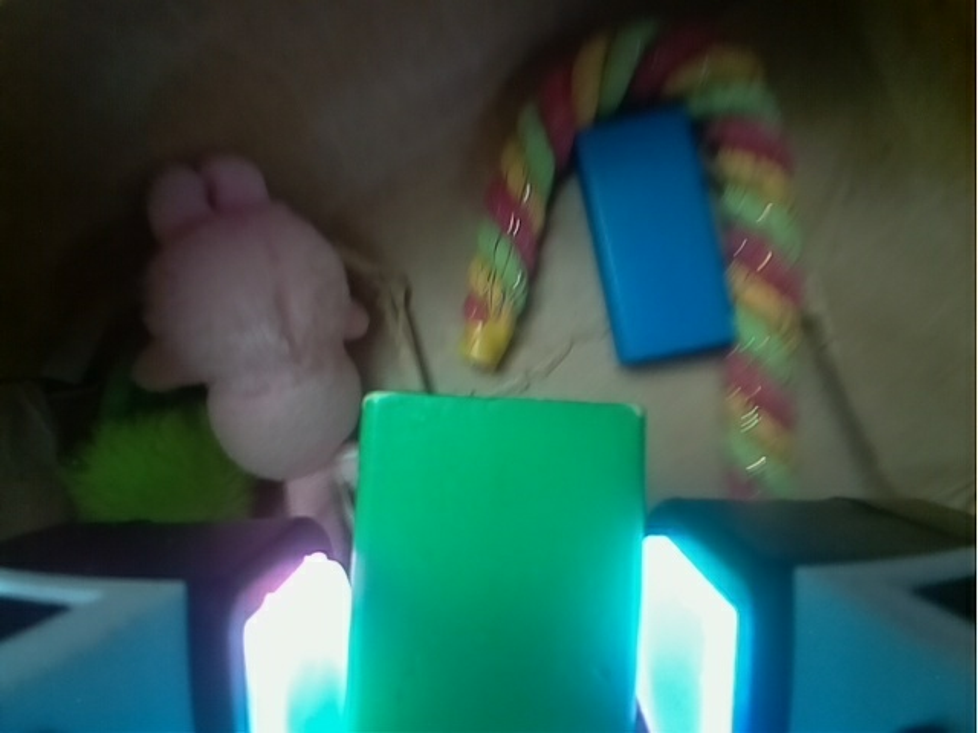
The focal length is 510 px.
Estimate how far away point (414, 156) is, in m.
0.15
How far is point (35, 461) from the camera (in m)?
0.12
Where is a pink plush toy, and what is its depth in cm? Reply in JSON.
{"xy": [252, 313], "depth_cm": 11.1}
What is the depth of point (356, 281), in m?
0.15
